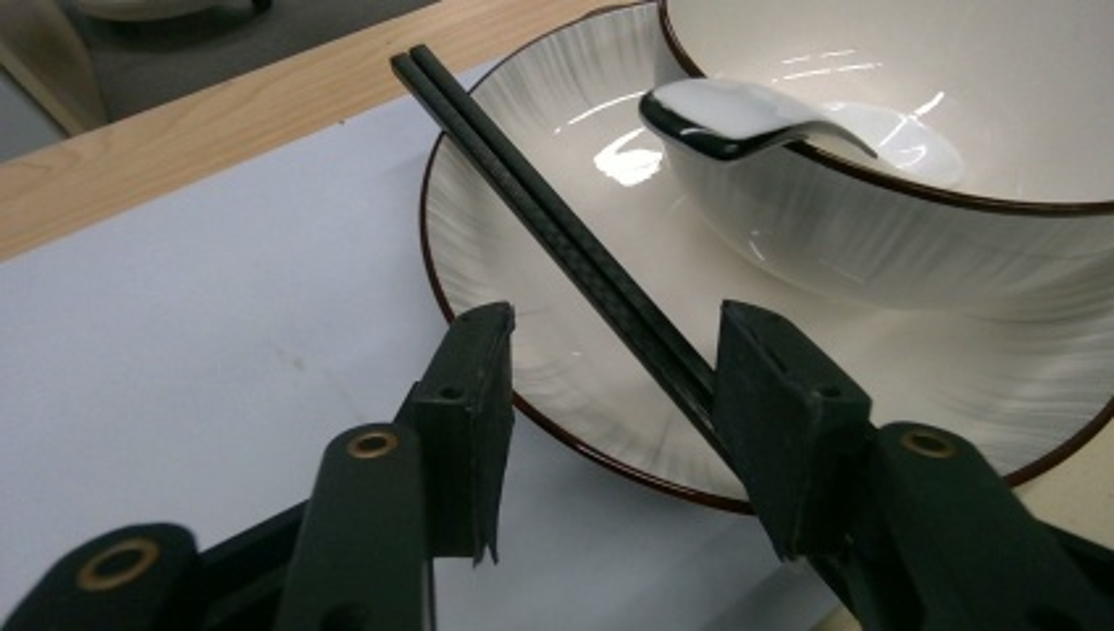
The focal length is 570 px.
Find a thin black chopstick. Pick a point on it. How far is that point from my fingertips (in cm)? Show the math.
Where the fingertips would meet: at (606, 353), depth ~ 11.4 cm
Thin black chopstick: at (679, 369), depth ~ 10.4 cm
Ahead = object depth - fingertip depth = 10.4 - 11.4 = -1.0 cm
Right of the fingertips ~ 1.3 cm
Down from the fingertips ~ 0.2 cm
Distance = sqrt(ahead**2 + right**2 + down**2) = sqrt((-1.0)**2 + 1.3**2 + 0.2**2) = 1.7 cm
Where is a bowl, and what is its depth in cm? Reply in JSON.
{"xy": [976, 72], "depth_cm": 15.1}
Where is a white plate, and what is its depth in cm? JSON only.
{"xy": [999, 374], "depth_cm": 13.3}
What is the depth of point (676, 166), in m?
0.13
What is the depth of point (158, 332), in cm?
17.3
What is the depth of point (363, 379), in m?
0.16
